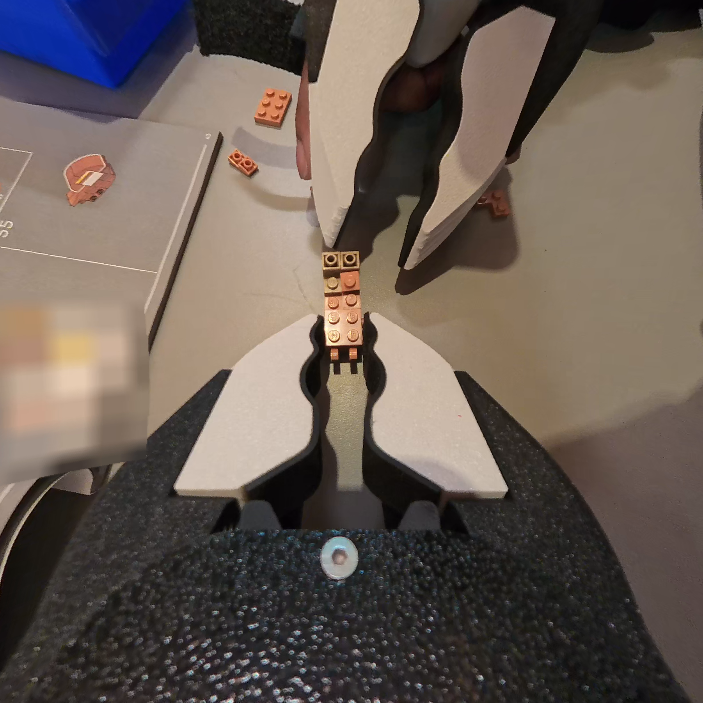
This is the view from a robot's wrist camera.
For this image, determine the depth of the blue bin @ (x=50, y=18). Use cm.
14.8 cm
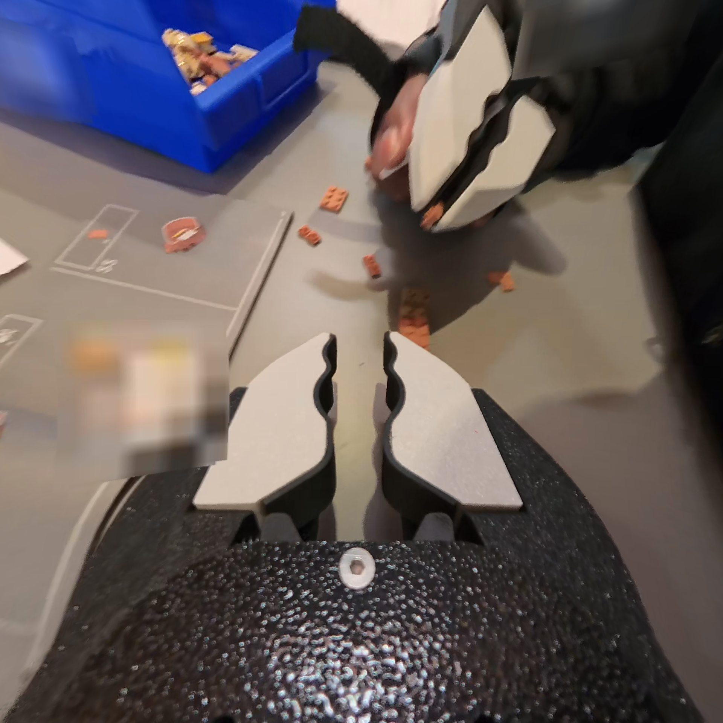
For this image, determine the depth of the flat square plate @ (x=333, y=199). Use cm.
23.5 cm
